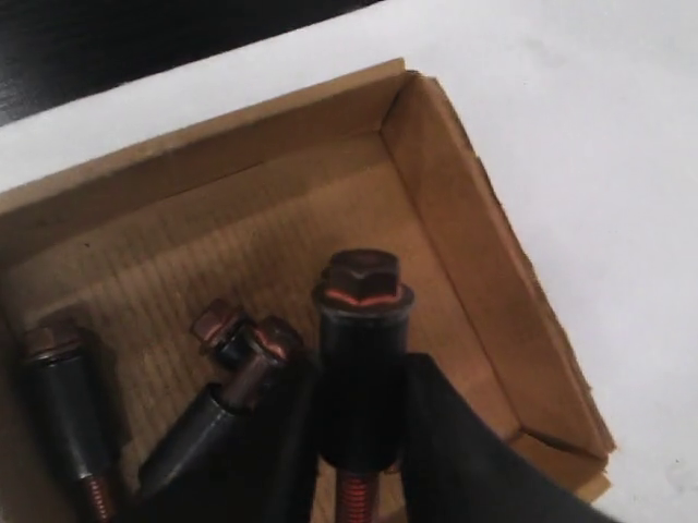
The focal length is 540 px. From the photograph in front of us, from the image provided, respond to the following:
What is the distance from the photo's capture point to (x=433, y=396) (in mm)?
94

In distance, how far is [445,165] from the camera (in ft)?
0.619

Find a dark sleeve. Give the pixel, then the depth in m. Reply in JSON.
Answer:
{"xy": [358, 377], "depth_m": 0.101}

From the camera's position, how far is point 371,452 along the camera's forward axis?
0.105 meters

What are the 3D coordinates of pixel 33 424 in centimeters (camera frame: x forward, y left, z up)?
(15.4, 9.0, -5.3)

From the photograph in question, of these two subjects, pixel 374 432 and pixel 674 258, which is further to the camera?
pixel 674 258

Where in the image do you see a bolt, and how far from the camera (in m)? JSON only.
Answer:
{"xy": [362, 281], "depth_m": 0.100}

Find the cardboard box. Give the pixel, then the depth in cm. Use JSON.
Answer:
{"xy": [465, 228], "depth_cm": 19.3}

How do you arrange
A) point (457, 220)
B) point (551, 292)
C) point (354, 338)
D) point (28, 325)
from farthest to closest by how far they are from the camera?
point (551, 292) > point (457, 220) > point (28, 325) > point (354, 338)

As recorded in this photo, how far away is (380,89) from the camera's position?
0.185m

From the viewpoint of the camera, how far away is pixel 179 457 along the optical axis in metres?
0.159

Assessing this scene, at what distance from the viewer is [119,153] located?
0.490 feet

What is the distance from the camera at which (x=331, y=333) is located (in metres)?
0.101

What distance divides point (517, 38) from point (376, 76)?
101 mm

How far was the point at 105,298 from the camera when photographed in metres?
0.177

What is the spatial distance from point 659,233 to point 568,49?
9.5 cm

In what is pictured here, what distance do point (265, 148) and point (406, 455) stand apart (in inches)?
4.62

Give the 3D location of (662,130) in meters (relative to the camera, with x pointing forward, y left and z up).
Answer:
(0.261, -0.150, 0.052)

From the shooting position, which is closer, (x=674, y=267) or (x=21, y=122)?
(x=21, y=122)

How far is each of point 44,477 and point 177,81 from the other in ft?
0.438
